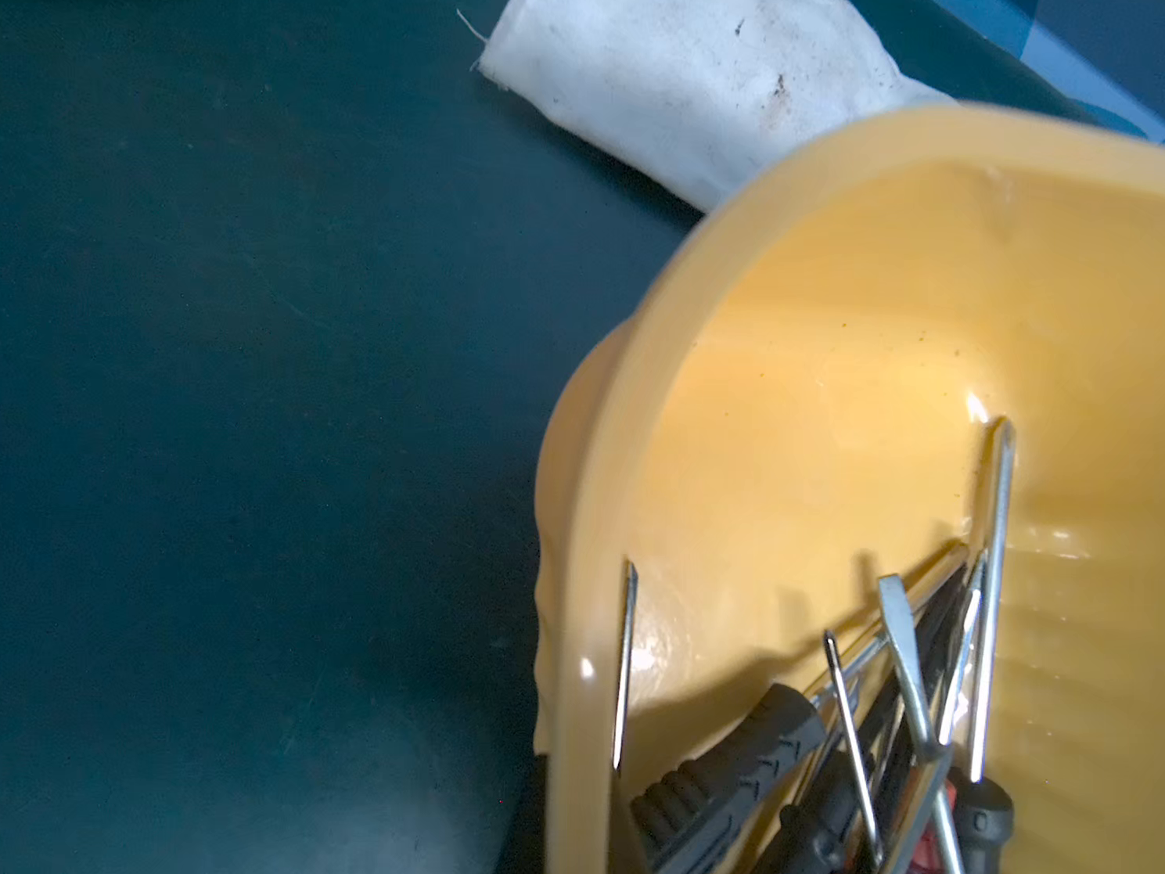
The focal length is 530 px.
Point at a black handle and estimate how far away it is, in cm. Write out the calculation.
Position in the image: (982, 802)
Opposite edges: (956, 832), (1013, 829)
Apparent size = sqrt((1013 - 956)**2 + (832 - 829)**2) = 57 px
Real size ~ 1.6 cm
Depth = focal length * real size / apparent size = 530 * 1.6 / 57 = 14.9 cm
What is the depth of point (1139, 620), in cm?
13.6
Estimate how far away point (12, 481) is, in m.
0.121
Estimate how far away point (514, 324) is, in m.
0.166
